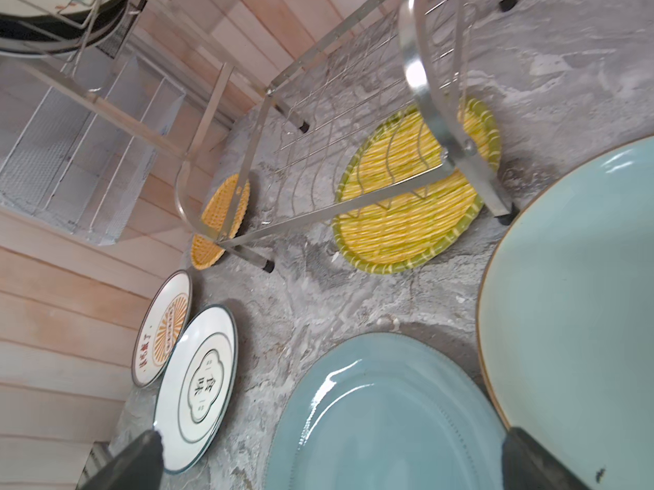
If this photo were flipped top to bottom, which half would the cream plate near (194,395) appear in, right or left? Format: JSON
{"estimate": "left"}

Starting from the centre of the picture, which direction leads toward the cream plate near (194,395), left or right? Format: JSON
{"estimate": "left"}

